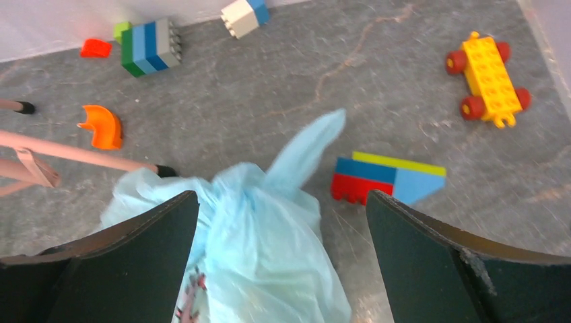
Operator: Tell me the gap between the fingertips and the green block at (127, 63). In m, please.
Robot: 0.387
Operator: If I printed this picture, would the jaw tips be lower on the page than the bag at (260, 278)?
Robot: no
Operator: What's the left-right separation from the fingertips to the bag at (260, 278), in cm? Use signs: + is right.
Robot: -1.6
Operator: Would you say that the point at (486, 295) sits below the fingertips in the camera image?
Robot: yes
